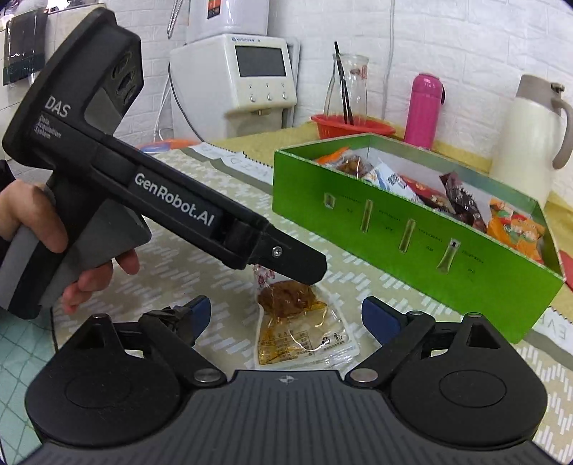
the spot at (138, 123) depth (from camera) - 88.5 centimeters
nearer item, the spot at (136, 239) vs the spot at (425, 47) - The spot at (136, 239)
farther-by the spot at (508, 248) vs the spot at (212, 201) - 3.2 centimeters
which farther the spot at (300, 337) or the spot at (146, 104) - The spot at (146, 104)
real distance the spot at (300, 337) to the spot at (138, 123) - 107.4 centimeters
